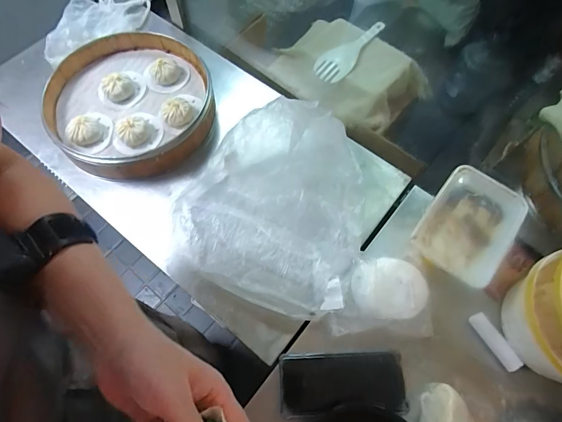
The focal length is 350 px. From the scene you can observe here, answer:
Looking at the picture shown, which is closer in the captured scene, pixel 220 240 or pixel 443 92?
pixel 220 240

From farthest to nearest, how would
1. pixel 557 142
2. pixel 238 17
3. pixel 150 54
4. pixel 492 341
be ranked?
1. pixel 238 17
2. pixel 150 54
3. pixel 557 142
4. pixel 492 341

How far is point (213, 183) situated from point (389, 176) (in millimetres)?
315

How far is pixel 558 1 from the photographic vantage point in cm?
117.2

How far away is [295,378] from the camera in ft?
1.60

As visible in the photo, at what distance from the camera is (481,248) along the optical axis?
0.50 m

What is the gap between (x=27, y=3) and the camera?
119.1 cm

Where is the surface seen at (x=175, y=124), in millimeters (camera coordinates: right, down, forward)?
(-187, -153, 623)

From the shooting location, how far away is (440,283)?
1.792 ft

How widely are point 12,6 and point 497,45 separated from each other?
5.968 feet

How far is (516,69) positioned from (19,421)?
184.8cm

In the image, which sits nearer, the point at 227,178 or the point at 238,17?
the point at 227,178

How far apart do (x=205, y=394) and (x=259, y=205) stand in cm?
37.0

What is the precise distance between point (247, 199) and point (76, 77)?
396 mm

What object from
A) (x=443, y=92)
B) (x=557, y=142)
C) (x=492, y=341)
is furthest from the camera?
(x=443, y=92)

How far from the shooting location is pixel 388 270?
547 millimetres

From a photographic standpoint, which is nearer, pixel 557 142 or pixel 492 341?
pixel 492 341

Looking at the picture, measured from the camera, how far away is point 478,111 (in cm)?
170.1

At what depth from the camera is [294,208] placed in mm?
599

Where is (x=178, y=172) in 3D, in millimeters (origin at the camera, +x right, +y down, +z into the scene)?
(-178, -67, 610)

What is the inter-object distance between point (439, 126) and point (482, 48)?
1.414 ft

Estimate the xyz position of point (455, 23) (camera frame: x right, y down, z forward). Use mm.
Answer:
(784, -843, 1595)

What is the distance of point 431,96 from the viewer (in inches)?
71.45
